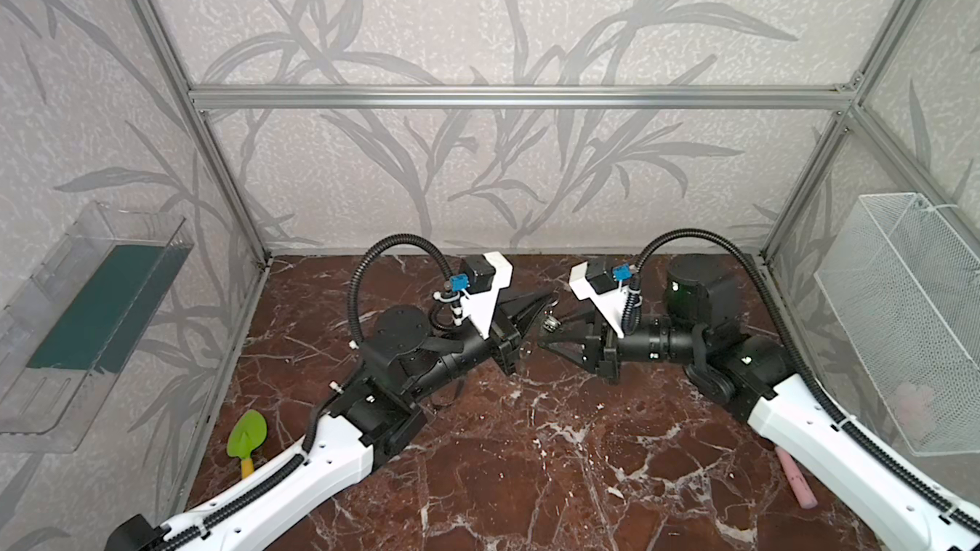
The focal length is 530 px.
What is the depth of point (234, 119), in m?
1.008
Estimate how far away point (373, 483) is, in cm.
89.8
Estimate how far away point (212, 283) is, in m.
1.084
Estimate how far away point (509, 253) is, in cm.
126.4
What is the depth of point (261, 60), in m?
0.927
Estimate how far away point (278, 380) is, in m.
1.030
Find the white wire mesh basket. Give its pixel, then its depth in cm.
(962, 384), 63.2 cm
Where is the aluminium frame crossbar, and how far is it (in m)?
(201, 97), 0.942 m
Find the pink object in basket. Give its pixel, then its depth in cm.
(912, 405), 74.5 cm
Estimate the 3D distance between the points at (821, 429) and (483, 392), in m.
0.617
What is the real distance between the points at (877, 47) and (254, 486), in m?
1.119
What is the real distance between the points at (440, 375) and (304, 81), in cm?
66.0
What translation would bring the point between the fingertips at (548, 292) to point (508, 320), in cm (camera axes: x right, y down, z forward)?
-5.0, 3.2, -4.7
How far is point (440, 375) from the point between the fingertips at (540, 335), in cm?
15.1
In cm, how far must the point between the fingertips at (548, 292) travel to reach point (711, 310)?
18.7
